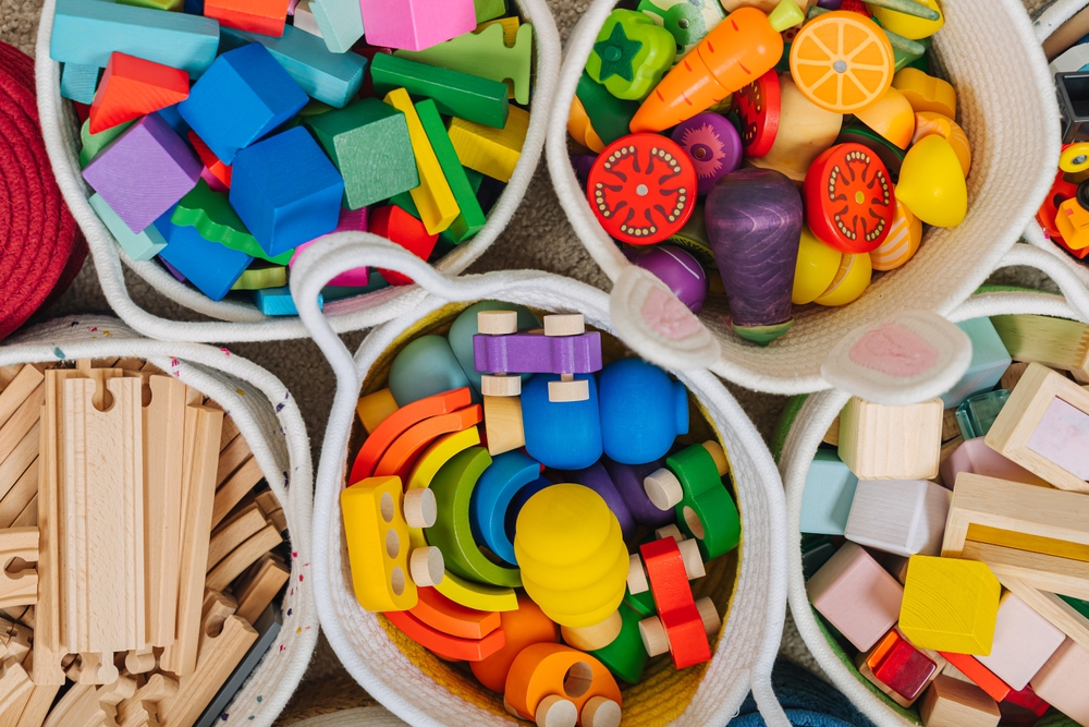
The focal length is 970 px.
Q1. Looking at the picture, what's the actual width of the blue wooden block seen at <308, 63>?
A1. roughly 1.0 inches

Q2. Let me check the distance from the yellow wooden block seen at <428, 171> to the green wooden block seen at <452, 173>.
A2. roughly 0.5 inches

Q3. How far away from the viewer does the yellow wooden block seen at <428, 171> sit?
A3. roughly 18.4 inches

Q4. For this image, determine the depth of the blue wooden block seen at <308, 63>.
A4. roughly 17.7 inches

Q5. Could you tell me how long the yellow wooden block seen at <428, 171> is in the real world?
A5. roughly 2.8 inches

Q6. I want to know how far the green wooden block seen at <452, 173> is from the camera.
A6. roughly 18.5 inches

